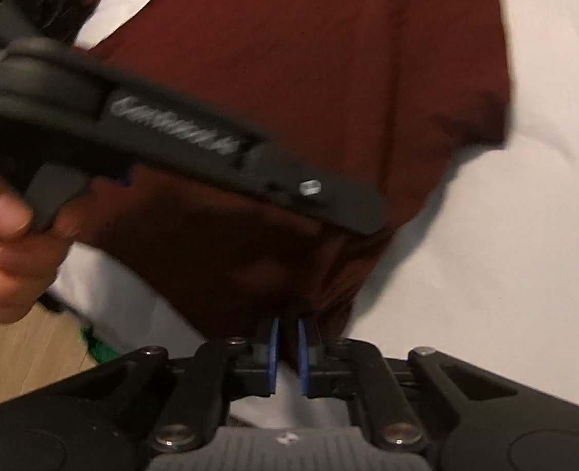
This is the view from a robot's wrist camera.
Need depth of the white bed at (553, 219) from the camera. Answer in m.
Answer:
It's roughly 0.179 meters from the lens.
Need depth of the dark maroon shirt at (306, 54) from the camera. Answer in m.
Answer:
It's roughly 0.262 meters from the lens.
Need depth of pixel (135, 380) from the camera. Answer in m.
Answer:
It's roughly 0.074 meters from the lens.
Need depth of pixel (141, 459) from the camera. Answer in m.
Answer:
It's roughly 0.051 meters from the lens.
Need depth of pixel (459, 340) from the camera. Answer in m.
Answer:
It's roughly 0.170 meters from the lens.
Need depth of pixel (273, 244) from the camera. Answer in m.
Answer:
It's roughly 0.200 meters from the lens.
